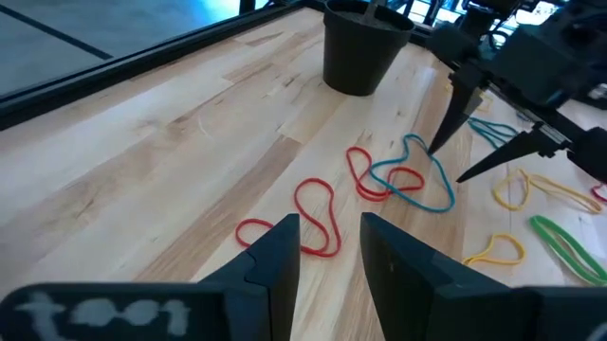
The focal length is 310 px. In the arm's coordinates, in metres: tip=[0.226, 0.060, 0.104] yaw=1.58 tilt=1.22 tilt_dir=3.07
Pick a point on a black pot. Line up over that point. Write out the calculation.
Black pot: pixel (363, 46)
Spot straight below the gripper: below the picture
Error right in the picture ≈ 0.069 m
Error up in the picture ≈ 0.322 m
Picture right, in the arm's axes = (cos(yaw), sin(yaw)) = (cos(1.58), sin(1.58)) = (-0.009, 1.000)
Picture up, in the arm's axes = (-sin(yaw), cos(yaw)) = (-1.000, -0.009)
Move = error right × picture right + error up × picture up = 0.069 × (-0.009, 1.000) + 0.322 × (-1.000, -0.009) = (-0.323, 0.066) m
Goal = tip + move = (0.226, 0.060) + (-0.323, 0.066) = (-0.097, 0.126) m
Distance to move = √((-0.323)² + 0.066²) = 0.330 m
Lined up to begin with (within 0.02 m)? 0.330 ≥ 0.02, so no
